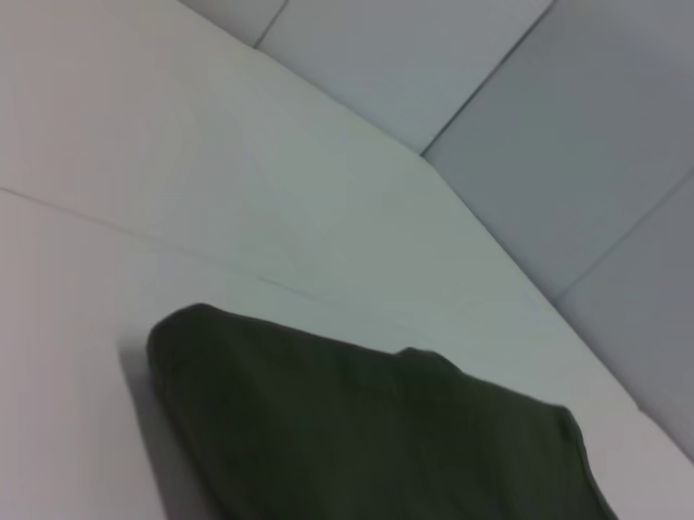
Estimate the true distance between point x=22, y=351 and point x=618, y=459.
[A] 87.2 cm
[B] 141.7 cm
[C] 53.7 cm
[C]
Depth estimate for point x=202, y=47, please.
[A] 36.4 cm
[B] 17.6 cm
[C] 75.2 cm
[D] 155.4 cm
[C]
Given point x=618, y=459 and point x=635, y=79, return the one farther from the camera.
[A] point x=618, y=459
[B] point x=635, y=79
[B]
Are the camera and point x=254, y=200 separated by more than 80 cm?
[A] No
[B] Yes
[A]
does point x=22, y=351 sit further than 40 cm away from the lens
[A] Yes
[B] No
[B]
What's the camera's distance to point x=322, y=122?
[A] 87.2 cm
[B] 62.1 cm
[A]
From the camera, how far is point x=510, y=180?
[A] 193.5 cm
[B] 106.1 cm
[B]
need distance point x=254, y=200 to point x=202, y=47
[A] 76.9 cm
[B] 33.1 cm
[C] 117.1 cm
[D] 50.4 cm
[B]
